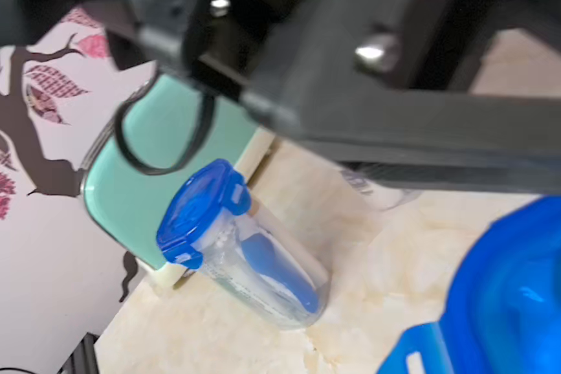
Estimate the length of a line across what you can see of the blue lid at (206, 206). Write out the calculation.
Actual size ≈ 8.3 cm
Edges: (165, 257), (236, 171)
Size in the image = √((236 − 165)² + (257 − 171)²) = 112 px
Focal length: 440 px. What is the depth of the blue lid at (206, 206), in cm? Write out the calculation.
Depth = focal length × actual size / size in the image = 440 × 8.3 / 112 = 32.6 cm
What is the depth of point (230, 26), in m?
0.093
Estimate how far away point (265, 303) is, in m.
0.378
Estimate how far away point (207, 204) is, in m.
0.330
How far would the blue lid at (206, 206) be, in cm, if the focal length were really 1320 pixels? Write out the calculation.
Depth = focal length × actual size / size in the image = 1320 × 8.3 / 112 = 97.8 cm
